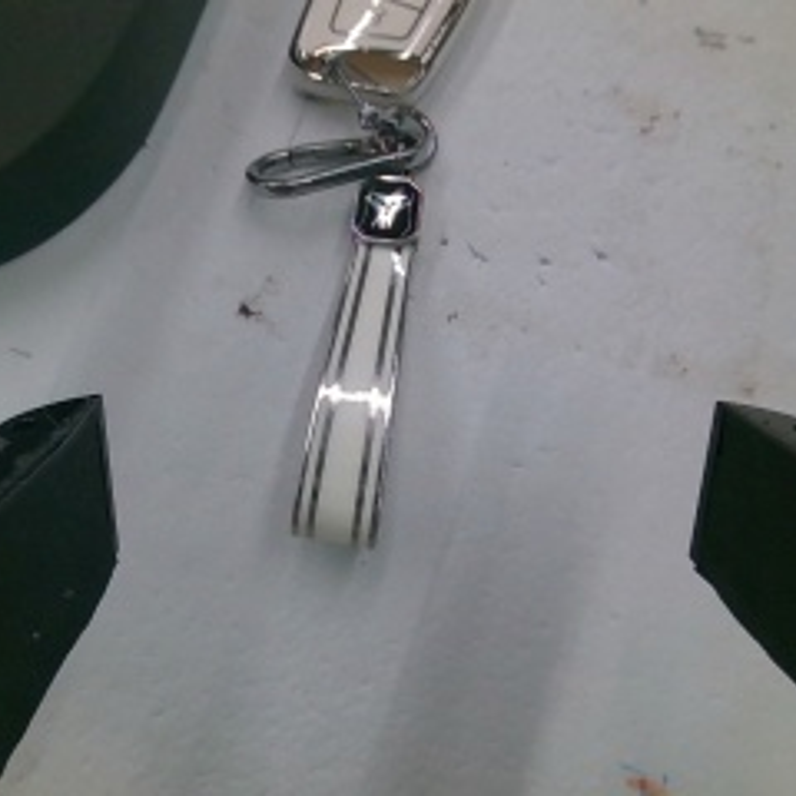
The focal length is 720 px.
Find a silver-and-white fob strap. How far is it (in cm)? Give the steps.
Location: (349, 429)
Endpoints: (329, 354), (394, 363)
Size in pixels = sqrt((394 - 329)**2 + (363 - 354)**2) = 66 px
Actual size ~ 1.5 cm
Distance = focal length * actual size / size in pixels = 720 * 1.5 / 66 = 16.4 cm
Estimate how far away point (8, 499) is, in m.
0.074
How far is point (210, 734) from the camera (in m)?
0.155
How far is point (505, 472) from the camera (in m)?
0.167
